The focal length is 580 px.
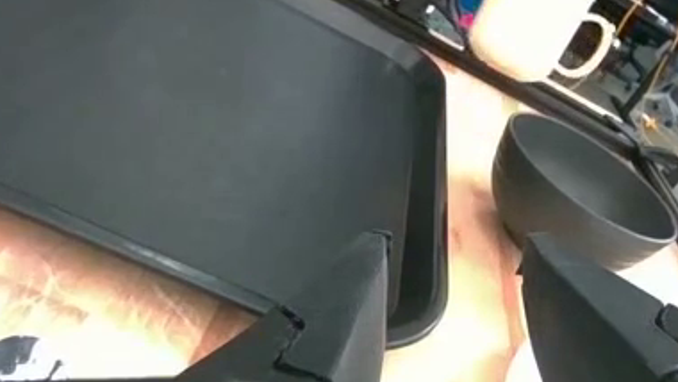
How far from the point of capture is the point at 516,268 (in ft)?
1.379

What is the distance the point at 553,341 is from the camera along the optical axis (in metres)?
0.085

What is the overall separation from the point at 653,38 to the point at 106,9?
411.1 cm

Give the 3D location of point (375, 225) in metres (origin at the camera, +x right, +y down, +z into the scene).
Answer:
(0.025, 0.023, 0.383)

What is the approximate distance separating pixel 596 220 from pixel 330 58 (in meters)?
0.307

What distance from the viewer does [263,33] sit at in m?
0.548

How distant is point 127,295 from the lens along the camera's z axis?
0.266 meters

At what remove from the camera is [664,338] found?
0.061 meters

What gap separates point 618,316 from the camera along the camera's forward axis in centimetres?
6.8

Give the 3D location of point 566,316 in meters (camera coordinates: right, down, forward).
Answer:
(0.032, 0.018, 0.079)

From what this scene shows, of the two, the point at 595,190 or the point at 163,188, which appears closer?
the point at 163,188

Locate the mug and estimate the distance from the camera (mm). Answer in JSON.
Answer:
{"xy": [536, 20], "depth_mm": 469}

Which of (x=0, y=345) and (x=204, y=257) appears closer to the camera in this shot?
(x=0, y=345)

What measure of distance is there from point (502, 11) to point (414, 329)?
0.310 m

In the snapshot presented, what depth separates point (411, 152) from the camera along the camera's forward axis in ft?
1.600

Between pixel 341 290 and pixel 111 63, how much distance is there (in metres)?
0.364

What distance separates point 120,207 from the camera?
0.303 metres

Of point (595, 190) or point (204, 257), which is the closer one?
point (204, 257)
